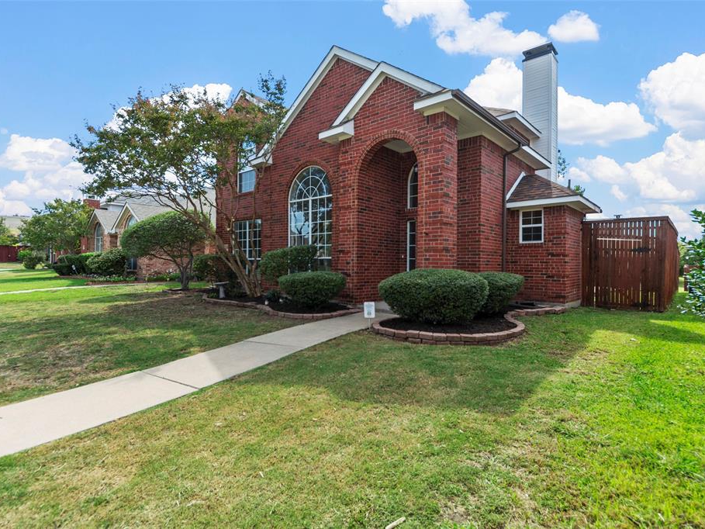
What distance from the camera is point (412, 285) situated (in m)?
6.63

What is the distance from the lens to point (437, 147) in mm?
8059

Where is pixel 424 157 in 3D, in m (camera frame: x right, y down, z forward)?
(1.67, -2.48, 8.28)

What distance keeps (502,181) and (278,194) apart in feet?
24.3

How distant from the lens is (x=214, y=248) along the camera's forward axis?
16222mm

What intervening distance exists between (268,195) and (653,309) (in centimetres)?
1234

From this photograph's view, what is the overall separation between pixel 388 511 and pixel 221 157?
34.7 ft

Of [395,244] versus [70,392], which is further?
[395,244]

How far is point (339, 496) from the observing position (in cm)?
234

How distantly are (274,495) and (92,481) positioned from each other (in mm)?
1392

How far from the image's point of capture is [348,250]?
9.88 m

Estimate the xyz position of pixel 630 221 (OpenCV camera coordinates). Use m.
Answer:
(7.65, -1.19, 9.80)

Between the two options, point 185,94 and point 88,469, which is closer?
point 88,469

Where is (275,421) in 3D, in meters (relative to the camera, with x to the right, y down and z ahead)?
(-0.73, 1.49, 3.41)

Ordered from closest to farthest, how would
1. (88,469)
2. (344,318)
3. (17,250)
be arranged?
(88,469) → (344,318) → (17,250)

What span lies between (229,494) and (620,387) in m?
4.20

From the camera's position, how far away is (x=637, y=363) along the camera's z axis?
4909 millimetres

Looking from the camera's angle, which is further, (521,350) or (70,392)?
(521,350)

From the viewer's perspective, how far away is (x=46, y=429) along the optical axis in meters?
3.39

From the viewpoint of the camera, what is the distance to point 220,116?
972 centimetres

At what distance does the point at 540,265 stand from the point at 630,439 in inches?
309

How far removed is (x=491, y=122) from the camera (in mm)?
8730

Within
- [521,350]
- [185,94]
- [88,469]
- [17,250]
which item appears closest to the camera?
[88,469]
